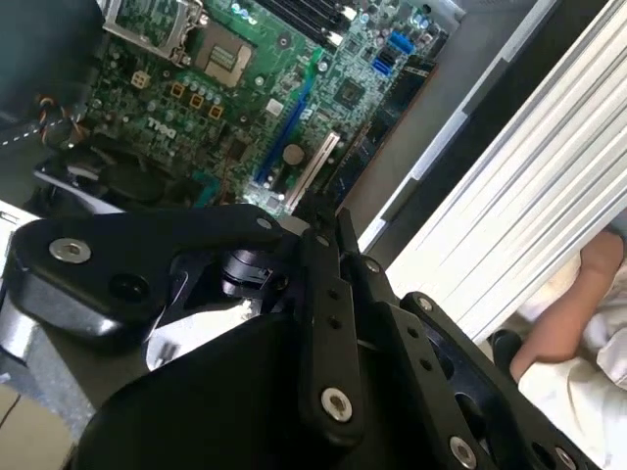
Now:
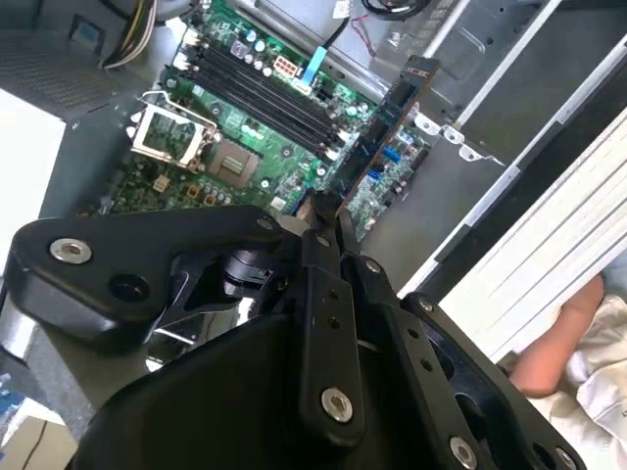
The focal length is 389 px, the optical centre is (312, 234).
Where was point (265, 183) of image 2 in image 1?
[259, 81]
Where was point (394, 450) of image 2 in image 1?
on the gripper
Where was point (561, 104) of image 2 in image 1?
out of view
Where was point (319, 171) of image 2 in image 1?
[321, 66]
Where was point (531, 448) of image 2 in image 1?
on the gripper
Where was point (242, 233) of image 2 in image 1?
on the gripper
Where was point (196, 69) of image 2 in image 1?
out of view
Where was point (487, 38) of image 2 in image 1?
out of view
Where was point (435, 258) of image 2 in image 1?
[464, 111]
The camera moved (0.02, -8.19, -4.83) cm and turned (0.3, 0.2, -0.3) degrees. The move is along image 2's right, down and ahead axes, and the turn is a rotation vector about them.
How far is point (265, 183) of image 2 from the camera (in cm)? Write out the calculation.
Same point in image 1: (259, 81)
Lens distortion: small
Without the rotation = (259, 81) rotated by (-0.3, -0.2, 0.3) degrees = (259, 83)
Disparity in y = 83 − 183 = -100 px
Pixels from centre = 83 − 234 = -151 px
Depth = (focal length × move down − pixels from centre × move ahead) / disparity = (389 × (-8.19) − (-151) × (-4.83)) / (-100) = (-3185.91 − 729.33) / (-100) = -3915.24 / (-100) = 39.2 cm
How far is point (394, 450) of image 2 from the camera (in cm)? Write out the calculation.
Same point in image 1: it moves with the camera, so can't triangulate
Depth by eye ≈ 6.7 cm
